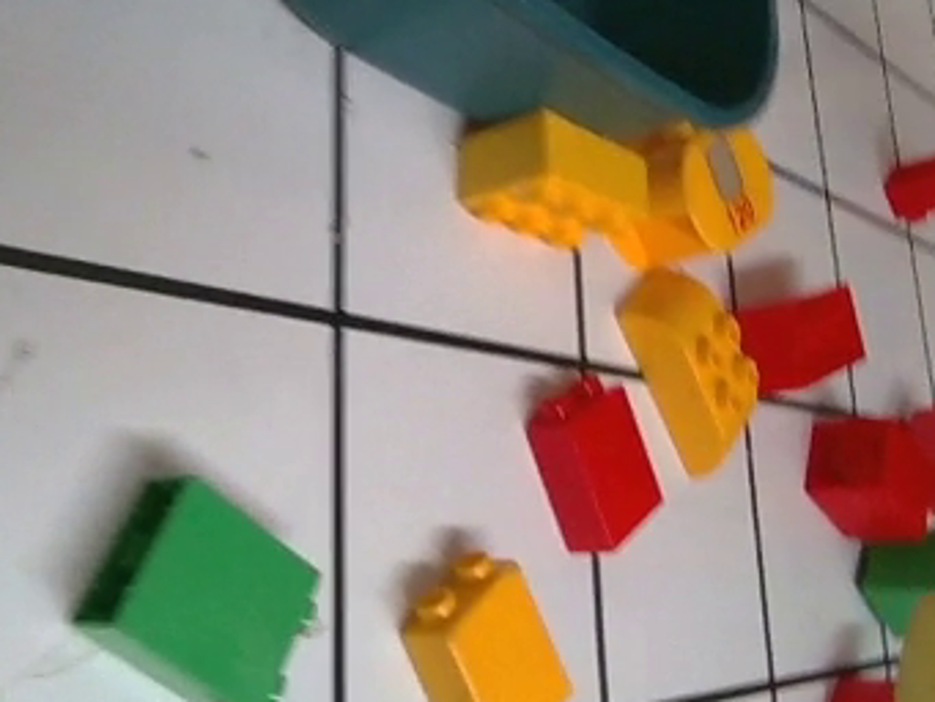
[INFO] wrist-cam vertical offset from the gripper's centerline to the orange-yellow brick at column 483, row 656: 12.4cm down
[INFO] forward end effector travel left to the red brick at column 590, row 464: 17.1cm
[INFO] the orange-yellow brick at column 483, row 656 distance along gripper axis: 11.4cm
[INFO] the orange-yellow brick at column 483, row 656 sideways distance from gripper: 1.7cm right
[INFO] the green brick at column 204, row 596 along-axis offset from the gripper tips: 8.3cm
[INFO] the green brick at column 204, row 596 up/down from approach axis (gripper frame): 7.5cm down
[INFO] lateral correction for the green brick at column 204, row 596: left
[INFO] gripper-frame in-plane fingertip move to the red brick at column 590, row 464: 5.0cm right, then 11.2cm down
